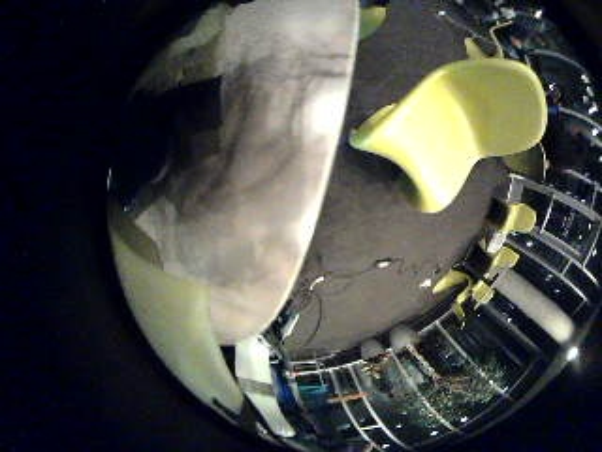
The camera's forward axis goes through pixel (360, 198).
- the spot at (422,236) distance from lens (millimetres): 1317
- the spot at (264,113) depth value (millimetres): 70
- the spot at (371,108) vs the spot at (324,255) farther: spot at (324,255)
